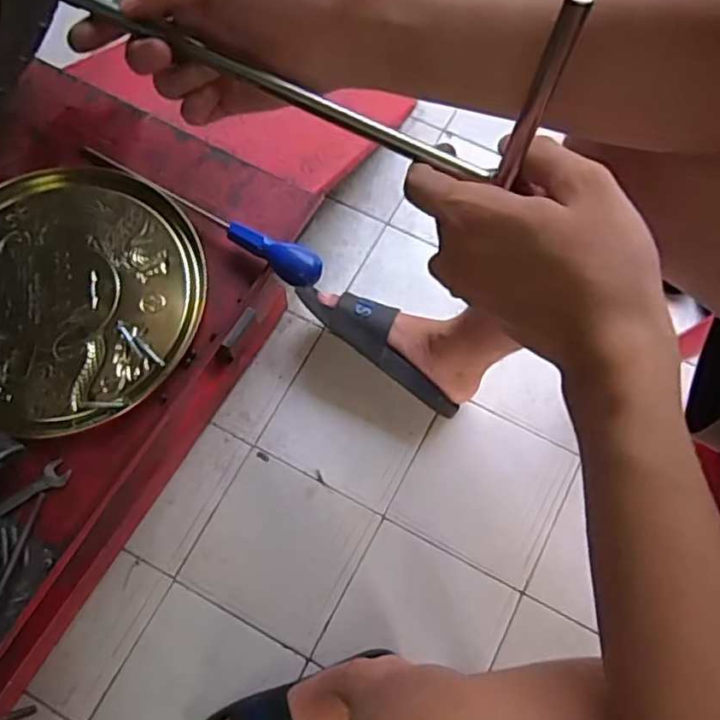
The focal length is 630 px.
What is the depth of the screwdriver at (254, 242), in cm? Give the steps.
Edges: (83, 153), (322, 273)
True size across the view ≈ 24.6 cm
Apparent size = √((322 − 83)² + (273 − 153)²) = 267 px
Distance = focal length × true size ÷ apparent size = 630 × 24.6 ÷ 267 = 58.0 cm
